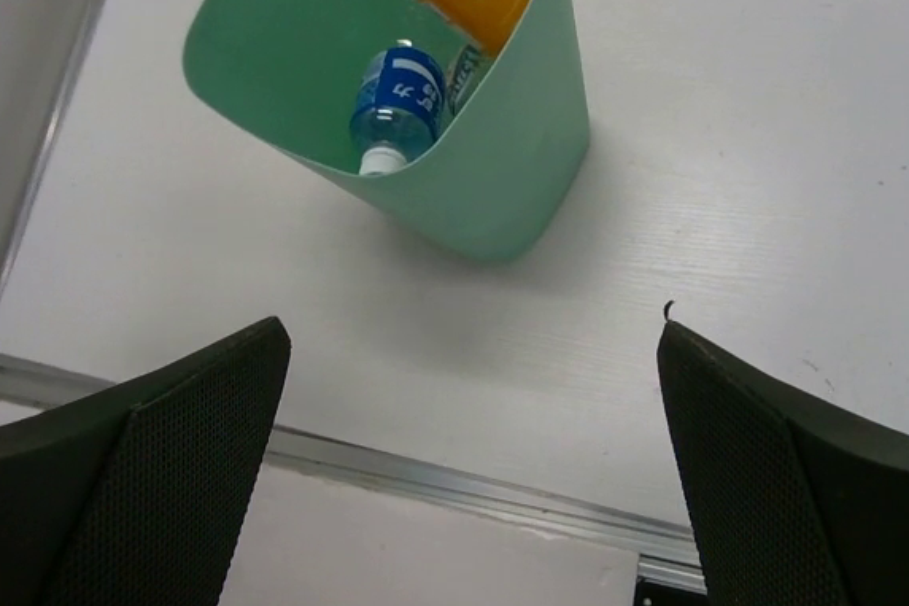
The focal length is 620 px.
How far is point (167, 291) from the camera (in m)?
0.67
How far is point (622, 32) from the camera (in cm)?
59.5
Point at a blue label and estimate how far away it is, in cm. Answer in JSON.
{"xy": [404, 78], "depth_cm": 42.3}
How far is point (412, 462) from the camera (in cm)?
55.1
